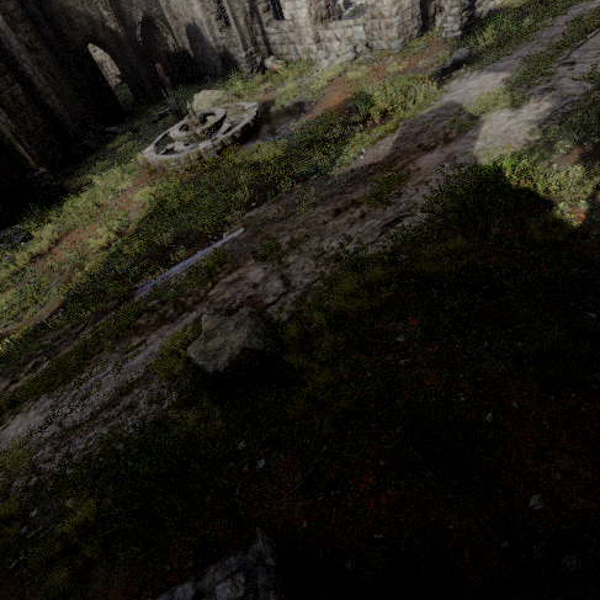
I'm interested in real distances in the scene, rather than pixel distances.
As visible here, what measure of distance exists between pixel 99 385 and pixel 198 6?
2406 centimetres

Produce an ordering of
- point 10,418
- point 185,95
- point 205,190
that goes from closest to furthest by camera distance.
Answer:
point 10,418, point 205,190, point 185,95

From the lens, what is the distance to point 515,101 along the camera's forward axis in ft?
27.8

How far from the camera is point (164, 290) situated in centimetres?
800

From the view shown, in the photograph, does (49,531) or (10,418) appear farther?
(10,418)

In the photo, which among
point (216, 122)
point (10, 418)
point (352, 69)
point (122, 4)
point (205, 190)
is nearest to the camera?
point (10, 418)

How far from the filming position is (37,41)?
2138 centimetres

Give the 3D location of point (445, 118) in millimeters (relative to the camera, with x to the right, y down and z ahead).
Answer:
(3363, -4197, 8972)

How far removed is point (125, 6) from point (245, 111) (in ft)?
60.0

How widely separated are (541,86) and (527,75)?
0.65 meters

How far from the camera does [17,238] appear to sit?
1327cm

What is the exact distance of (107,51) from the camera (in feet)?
81.5

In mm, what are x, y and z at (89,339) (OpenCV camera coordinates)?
(-4055, 748, 7676)

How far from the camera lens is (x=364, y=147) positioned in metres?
9.32

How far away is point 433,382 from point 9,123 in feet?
67.3

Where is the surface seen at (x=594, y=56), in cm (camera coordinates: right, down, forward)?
(675, -560, 881)

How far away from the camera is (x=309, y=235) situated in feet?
25.1

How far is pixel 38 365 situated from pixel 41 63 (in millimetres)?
21367

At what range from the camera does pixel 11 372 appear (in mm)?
7803

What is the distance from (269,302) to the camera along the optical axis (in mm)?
6663

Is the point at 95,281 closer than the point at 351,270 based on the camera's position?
No

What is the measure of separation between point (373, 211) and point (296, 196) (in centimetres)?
210

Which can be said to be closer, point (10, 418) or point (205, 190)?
point (10, 418)
